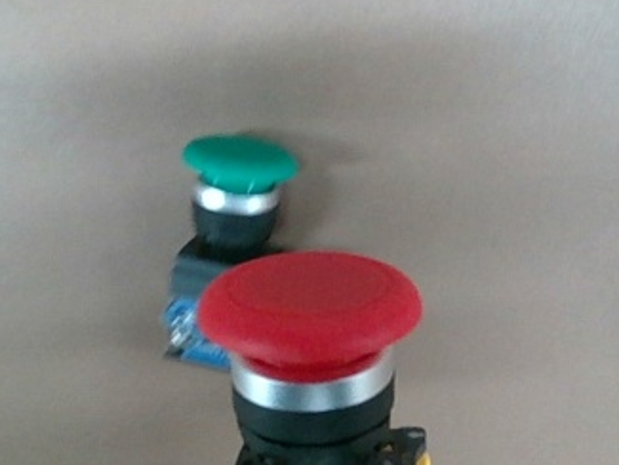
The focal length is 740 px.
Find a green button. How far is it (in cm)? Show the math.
Position in the image: (231, 162)
Edge pixels: (187, 164), (298, 164)
Apparent size = 298 - 187 = 111 px
True size ~ 3.6 cm
Depth = focal length * true size / apparent size = 740 * 3.6 / 111 = 24.0 cm
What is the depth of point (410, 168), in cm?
25.9
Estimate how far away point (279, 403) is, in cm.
12.7
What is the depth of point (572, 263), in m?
0.263
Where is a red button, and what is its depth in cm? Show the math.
Position in the image: (307, 315)
Edge pixels: (199, 317), (419, 317)
Apparent size = 419 - 199 = 220 px
True size ~ 3.9 cm
Depth = focal length * true size / apparent size = 740 * 3.9 / 220 = 13.1 cm
